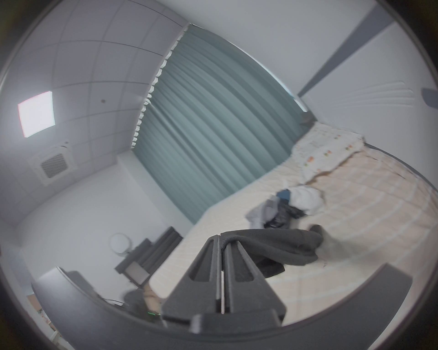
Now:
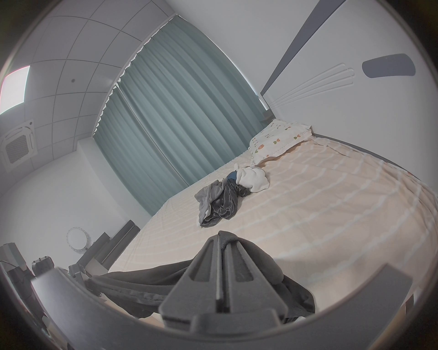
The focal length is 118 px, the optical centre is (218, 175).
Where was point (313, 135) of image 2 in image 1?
[365, 145]
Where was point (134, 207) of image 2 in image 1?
[174, 214]
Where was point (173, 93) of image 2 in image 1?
[205, 104]
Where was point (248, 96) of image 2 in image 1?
[283, 98]
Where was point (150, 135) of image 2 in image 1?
[187, 146]
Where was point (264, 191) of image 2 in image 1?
[321, 215]
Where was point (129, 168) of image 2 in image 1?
[168, 178]
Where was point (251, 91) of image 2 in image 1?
[286, 93]
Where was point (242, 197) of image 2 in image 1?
[296, 219]
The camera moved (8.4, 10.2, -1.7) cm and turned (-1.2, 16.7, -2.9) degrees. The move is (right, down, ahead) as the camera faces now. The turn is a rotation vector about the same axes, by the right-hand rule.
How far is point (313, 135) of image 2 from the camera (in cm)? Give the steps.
Same point in image 1: (365, 145)
Lens distortion: too large to triangulate
Depth by eye ≈ 55.8 cm
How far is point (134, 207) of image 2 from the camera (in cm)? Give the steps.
Same point in image 1: (174, 214)
Lens distortion: too large to triangulate
Depth by eye ≈ 251.3 cm
